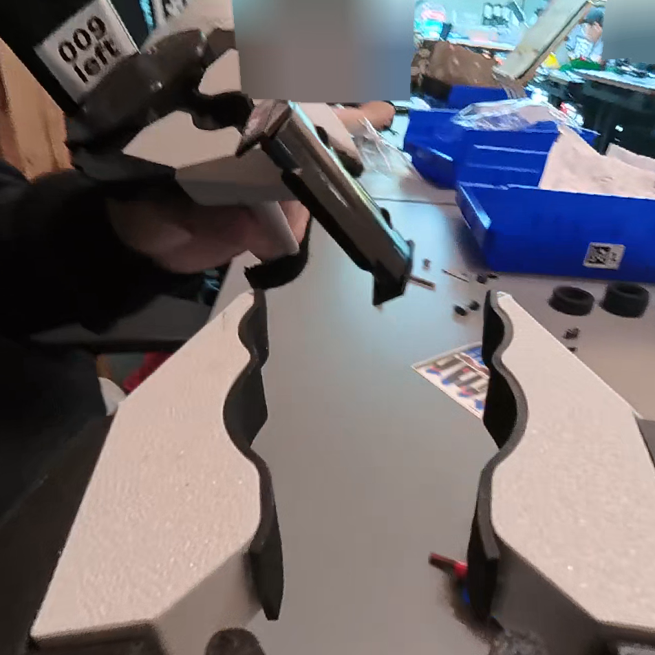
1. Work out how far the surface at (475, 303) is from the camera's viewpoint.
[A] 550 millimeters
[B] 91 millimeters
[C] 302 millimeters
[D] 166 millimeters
A
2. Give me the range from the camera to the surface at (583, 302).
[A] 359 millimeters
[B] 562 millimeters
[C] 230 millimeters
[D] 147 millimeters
B
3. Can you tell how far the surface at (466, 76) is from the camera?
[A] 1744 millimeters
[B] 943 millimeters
A
